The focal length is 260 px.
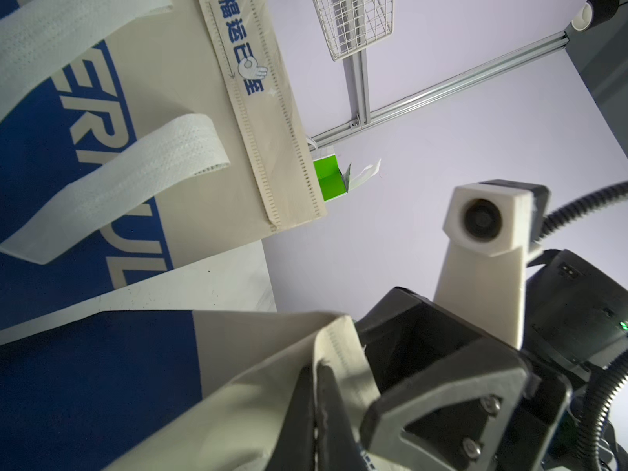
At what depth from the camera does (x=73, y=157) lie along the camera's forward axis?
13.7 cm

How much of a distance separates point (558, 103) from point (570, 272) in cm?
80.4

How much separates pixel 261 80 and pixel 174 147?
0.064 meters

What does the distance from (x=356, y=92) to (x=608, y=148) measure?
0.657 metres

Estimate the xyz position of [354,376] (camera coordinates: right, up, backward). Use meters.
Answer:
(0.016, -0.052, -0.105)

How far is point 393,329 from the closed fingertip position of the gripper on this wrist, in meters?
0.071

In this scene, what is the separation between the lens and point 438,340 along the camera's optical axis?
0.499 ft

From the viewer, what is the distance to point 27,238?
0.123m

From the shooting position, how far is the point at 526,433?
0.422ft

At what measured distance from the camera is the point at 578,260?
17.1 centimetres

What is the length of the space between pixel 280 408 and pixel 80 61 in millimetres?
189

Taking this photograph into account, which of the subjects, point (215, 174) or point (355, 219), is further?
point (355, 219)

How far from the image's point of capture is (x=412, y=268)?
0.737m

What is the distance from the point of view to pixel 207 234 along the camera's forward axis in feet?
0.462

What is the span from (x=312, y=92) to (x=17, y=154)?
2.019 feet

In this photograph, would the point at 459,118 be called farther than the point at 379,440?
Yes

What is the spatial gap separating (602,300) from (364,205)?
25.20 inches

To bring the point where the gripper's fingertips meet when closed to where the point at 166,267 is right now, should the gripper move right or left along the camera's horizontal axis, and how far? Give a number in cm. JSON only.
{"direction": "left", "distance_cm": 7.7}

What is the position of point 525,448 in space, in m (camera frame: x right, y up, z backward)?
(0.103, -0.097, -0.128)

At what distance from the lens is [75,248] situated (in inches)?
5.25

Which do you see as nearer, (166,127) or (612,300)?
(166,127)

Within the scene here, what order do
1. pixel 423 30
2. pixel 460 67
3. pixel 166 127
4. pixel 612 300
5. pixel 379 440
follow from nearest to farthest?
pixel 379 440 → pixel 166 127 → pixel 612 300 → pixel 423 30 → pixel 460 67

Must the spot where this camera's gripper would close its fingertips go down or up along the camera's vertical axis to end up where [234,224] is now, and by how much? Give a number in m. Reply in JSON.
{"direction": "up", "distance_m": 0.055}

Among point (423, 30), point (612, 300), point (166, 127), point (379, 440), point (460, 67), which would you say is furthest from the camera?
point (460, 67)

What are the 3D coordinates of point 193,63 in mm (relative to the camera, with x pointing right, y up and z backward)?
(-67, 90, -148)

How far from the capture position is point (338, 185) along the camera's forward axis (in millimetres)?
542

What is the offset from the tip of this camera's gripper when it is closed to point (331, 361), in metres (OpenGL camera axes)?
(0.005, 0.006, -0.002)
